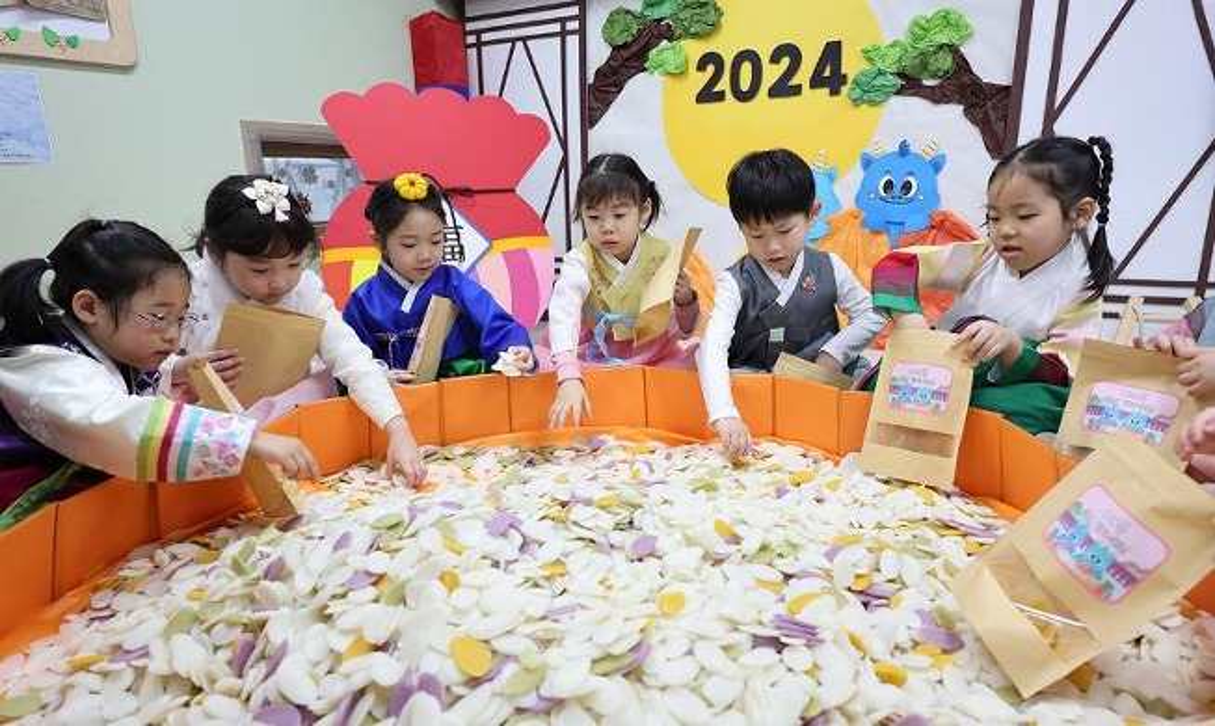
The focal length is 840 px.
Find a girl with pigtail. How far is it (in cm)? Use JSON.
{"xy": [1018, 278], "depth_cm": 144.6}
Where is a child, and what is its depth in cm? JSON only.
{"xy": [778, 291], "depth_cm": 164.5}
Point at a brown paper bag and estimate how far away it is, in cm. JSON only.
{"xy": [918, 408], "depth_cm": 135.3}
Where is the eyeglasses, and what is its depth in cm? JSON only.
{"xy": [164, 321], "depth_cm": 117.2}
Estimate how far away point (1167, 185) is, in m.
2.207
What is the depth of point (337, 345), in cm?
151.3
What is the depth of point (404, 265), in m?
1.677
